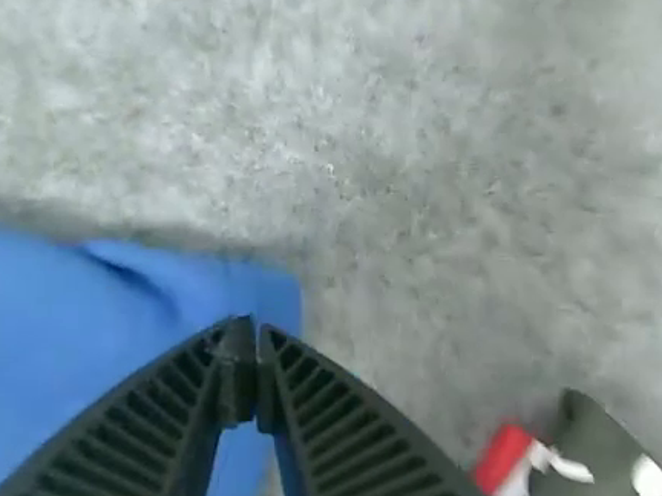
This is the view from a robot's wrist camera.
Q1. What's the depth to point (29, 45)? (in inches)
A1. 5.8in.

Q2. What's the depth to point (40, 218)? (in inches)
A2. 6.0in.

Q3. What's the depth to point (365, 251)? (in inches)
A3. 6.8in.

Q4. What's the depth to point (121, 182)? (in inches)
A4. 6.1in.

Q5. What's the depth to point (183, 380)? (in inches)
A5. 4.4in.

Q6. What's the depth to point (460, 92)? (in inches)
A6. 6.8in.

